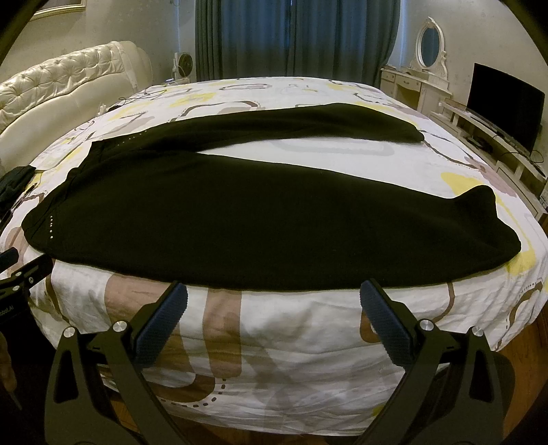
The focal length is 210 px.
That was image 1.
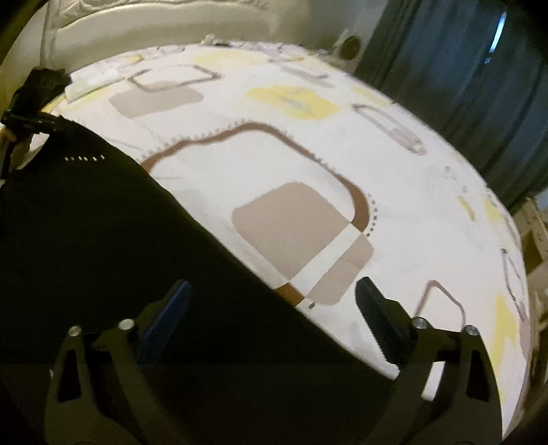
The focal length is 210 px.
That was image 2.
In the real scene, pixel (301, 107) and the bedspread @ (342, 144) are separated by 13.3 cm, point to point.
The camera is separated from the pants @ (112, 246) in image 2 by 15.2 cm.
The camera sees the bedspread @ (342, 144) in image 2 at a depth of 34.9 cm.
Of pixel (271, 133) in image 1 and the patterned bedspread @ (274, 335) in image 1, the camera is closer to the patterned bedspread @ (274, 335) in image 1.
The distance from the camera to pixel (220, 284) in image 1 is 14.7 cm.
